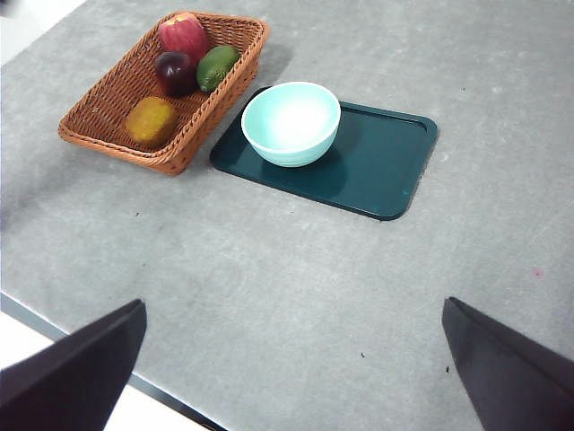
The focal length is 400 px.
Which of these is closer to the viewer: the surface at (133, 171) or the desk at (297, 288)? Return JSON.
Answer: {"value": "desk at (297, 288)"}
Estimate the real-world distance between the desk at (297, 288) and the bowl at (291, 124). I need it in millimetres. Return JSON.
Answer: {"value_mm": 223}
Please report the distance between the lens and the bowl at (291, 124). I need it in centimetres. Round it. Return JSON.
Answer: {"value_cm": 53}
